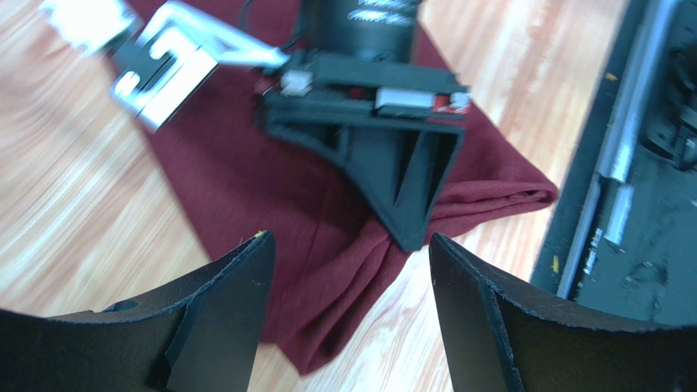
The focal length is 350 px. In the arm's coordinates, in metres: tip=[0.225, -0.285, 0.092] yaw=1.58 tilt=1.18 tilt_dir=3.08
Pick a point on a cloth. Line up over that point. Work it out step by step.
Cloth: at (252, 184)
Spot straight below the gripper: (330, 264)
Gap right in the picture ≈ -0.052 m
Gap up in the picture ≈ 0.049 m
Picture right, in the arm's axes = (cos(yaw), sin(yaw)) = (cos(1.58), sin(1.58)) = (-0.009, 1.000)
Picture up, in the arm's axes = (-sin(yaw), cos(yaw)) = (-1.000, -0.009)
Move = gap right · picture right + gap up · picture up = -0.052 · (-0.009, 1.000) + 0.049 · (-1.000, -0.009) = (-0.049, -0.052) m
Target = tip + move = (0.225, -0.285) + (-0.049, -0.052) = (0.176, -0.337) m
Length of the move = √((-0.049)² + (-0.052)²) = 0.071 m
Lined up before the move (within 0.02 m)? 0.071 ≥ 0.02, so no
